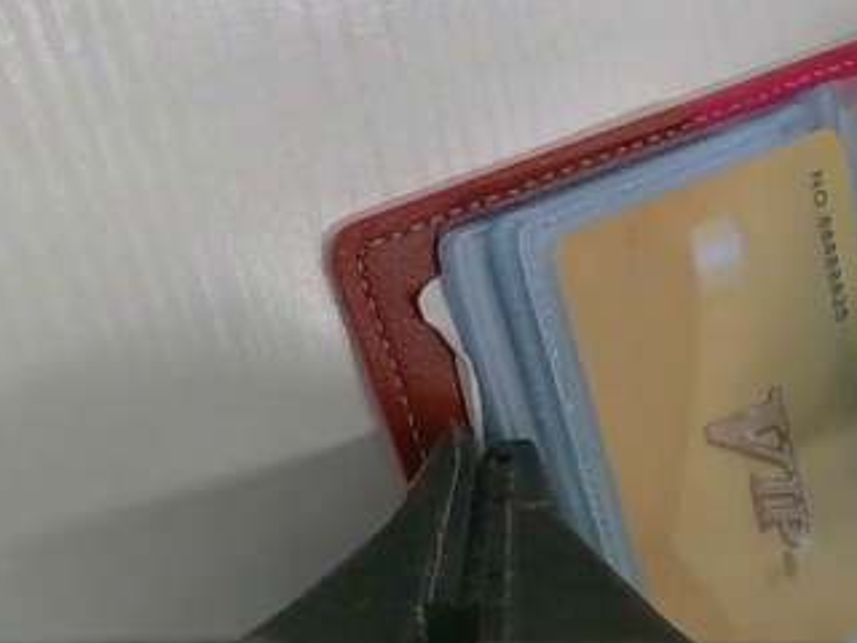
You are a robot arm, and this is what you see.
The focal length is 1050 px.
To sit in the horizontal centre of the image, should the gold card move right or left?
left

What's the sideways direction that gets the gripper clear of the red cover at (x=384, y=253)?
right

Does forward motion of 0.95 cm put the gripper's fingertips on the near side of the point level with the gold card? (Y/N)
Y

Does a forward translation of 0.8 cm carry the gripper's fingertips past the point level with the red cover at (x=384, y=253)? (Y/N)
N

